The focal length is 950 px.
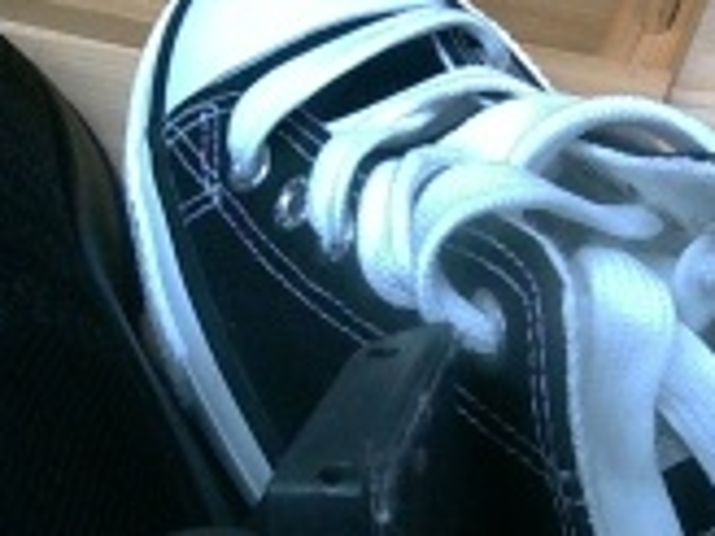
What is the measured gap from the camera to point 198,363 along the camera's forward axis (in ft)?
0.52

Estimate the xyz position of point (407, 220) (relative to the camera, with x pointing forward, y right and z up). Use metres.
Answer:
(0.115, 0.006, 0.006)

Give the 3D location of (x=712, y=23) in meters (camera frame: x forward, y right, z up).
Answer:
(0.250, 0.096, 0.067)

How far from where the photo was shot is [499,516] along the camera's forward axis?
0.09 metres

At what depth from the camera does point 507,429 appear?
9.2cm

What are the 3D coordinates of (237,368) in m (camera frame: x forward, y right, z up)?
(0.150, -0.017, -0.015)

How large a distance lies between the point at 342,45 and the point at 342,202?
0.152 feet

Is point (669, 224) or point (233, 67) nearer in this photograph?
point (669, 224)

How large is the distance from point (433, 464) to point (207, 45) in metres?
0.13

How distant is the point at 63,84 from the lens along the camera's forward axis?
0.881 feet

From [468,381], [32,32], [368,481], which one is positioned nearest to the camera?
[368,481]

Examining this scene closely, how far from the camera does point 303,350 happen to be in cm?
13.8

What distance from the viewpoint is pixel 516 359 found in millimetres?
93

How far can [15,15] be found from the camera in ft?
0.95

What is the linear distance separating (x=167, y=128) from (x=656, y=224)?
0.350 ft

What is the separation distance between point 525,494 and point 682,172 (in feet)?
0.12

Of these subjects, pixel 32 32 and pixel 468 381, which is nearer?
pixel 468 381

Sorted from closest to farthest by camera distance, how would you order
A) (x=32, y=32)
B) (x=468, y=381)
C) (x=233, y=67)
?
(x=468, y=381) → (x=233, y=67) → (x=32, y=32)

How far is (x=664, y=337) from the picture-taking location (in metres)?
0.09

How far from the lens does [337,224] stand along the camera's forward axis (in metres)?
0.14

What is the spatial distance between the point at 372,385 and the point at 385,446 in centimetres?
1.3

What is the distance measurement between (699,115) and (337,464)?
0.18 meters
